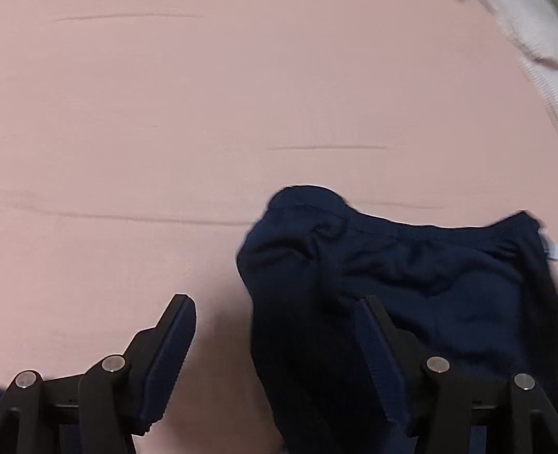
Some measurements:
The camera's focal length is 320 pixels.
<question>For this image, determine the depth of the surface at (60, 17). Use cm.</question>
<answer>22.1 cm.</answer>
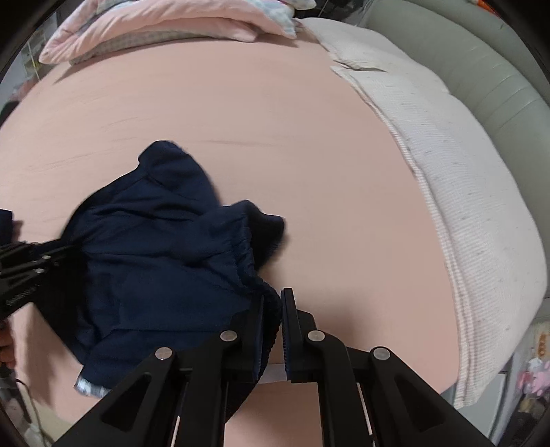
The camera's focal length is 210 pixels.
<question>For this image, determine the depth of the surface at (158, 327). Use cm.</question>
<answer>16.1 cm.</answer>
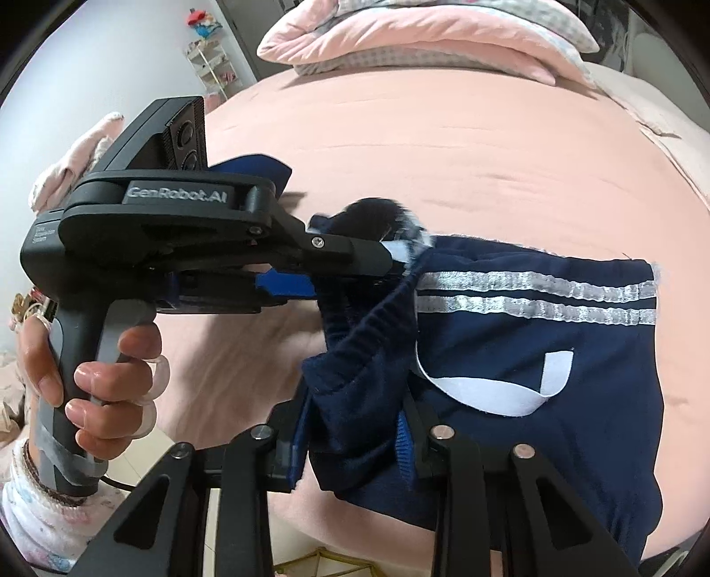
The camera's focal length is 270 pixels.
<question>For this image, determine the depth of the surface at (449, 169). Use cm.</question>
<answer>25.9 cm.</answer>
